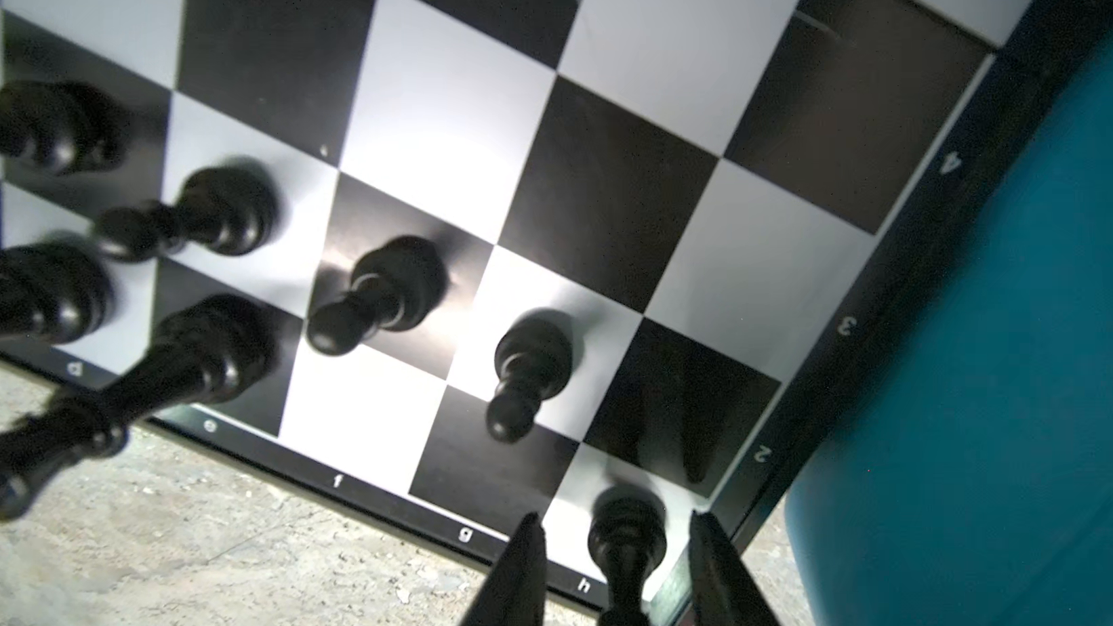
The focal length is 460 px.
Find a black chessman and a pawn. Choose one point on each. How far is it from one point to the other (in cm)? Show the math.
Black chessman: at (395, 293), depth ≈ 8.3 cm
Pawn: at (224, 211), depth ≈ 8.2 cm
Difference in the image plane ≈ 3.3 cm
Depth difference = 8.3 − 8.2 = 0.1 cm
Distance = √(difference in the image plane² + depth difference²) = √(3.3² + 0.1²) = 3.3 cm
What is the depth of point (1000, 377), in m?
0.07
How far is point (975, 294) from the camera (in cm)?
8.2
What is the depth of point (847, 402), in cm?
9.4
